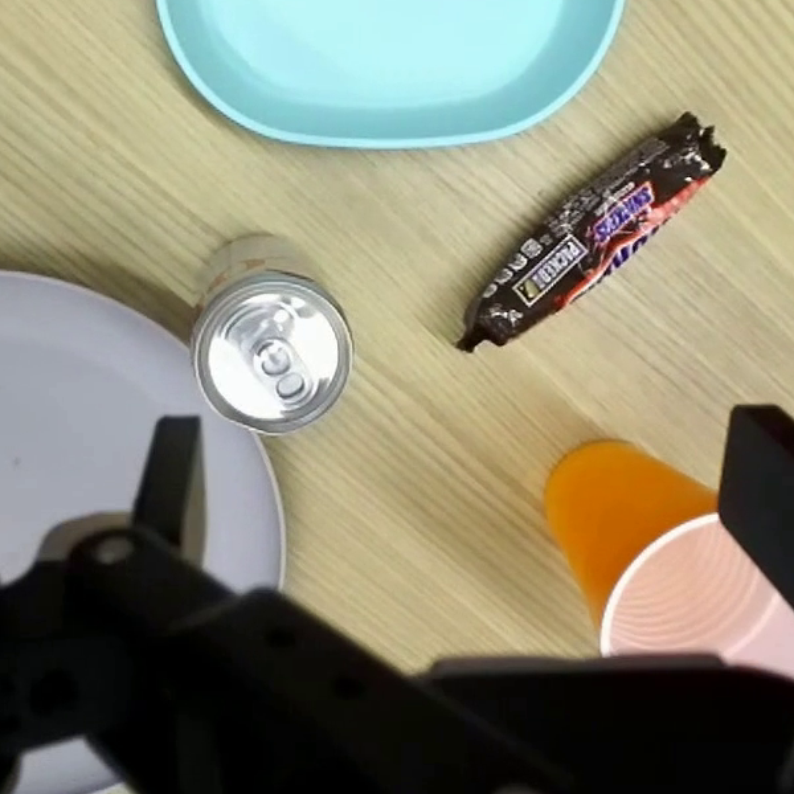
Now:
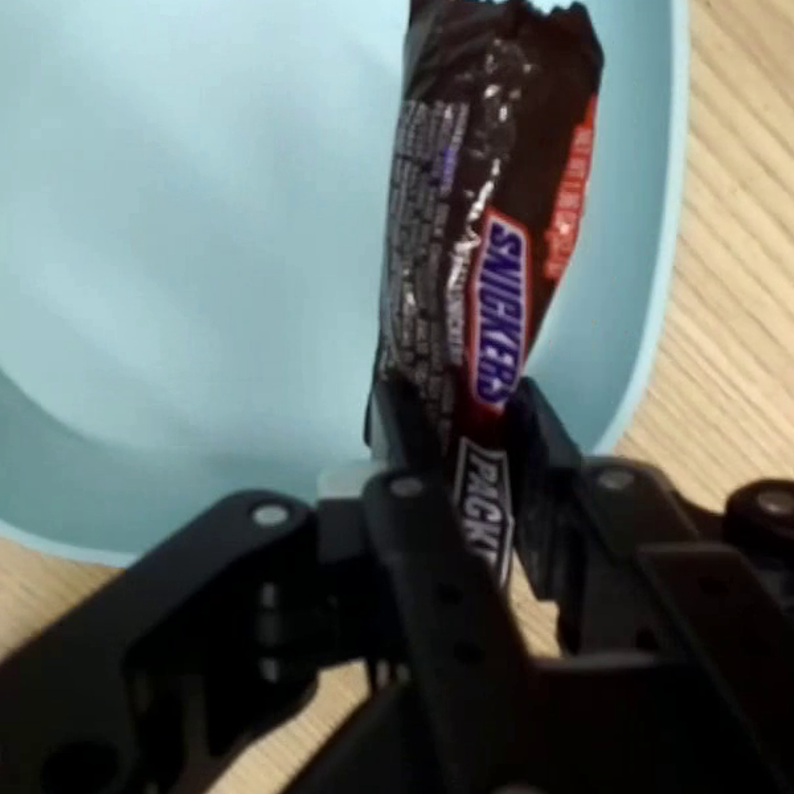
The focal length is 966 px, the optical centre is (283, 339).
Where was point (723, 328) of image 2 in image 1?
[661, 14]
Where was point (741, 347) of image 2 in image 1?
[672, 26]
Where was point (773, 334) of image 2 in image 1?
[690, 17]
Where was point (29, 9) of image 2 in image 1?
out of view
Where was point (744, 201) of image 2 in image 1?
out of view
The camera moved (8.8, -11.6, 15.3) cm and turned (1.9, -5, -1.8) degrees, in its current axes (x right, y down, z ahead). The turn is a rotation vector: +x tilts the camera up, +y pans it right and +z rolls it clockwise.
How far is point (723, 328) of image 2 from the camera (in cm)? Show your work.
Same point in image 1: (661, 14)
Lens distortion: small
Without the rotation = (661, 14) rotated by (-1.9, 5, 1.8) degrees = (767, 51)
Disparity in y = 51 - 328 = -277 px
Pixels from centre = 51 - 339 = -288 px
Depth = (focal length · move down - pixels from centre · move ahead) / disparity = (966 · (-11.6) - (-288) · 15.3) / (-277) = (-11205.6 - (-4406.4)) / (-277) = -6799.2 / (-277) = 24.5 cm
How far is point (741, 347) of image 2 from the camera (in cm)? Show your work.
Same point in image 1: (672, 26)
Lens distortion: small
Without the rotation = (672, 26) rotated by (-1.9, 5, 1.8) degrees = (779, 63)
Disparity in y = 63 - 347 = -284 px
Pixels from centre = 63 - 339 = -276 px
Depth = (focal length · move down - pixels from centre · move ahead) / disparity = (966 · (-11.6) - (-276) · 15.3) / (-284) = (-11205.6 - (-4222.8)) / (-284) = -6982.8 / (-284) = 24.6 cm
